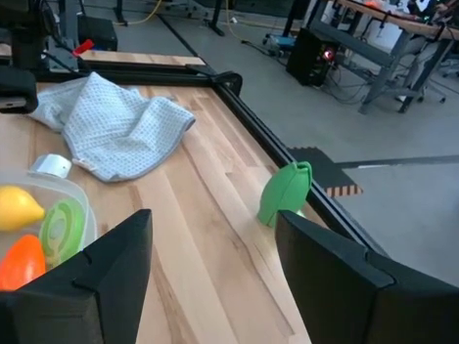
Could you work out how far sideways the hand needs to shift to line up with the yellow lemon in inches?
Left: 7.2 inches
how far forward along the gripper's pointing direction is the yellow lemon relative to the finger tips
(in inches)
6.6 inches
